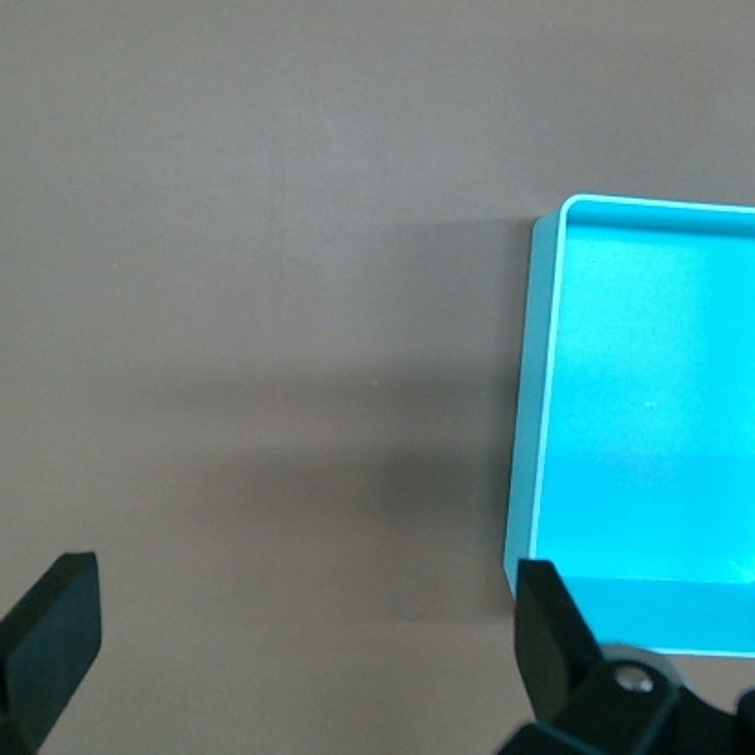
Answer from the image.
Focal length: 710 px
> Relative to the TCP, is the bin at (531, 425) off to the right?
Yes.
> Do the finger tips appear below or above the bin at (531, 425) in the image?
Below.
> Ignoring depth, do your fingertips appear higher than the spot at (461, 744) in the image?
Yes.
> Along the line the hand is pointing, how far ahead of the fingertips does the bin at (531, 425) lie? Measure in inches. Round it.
14
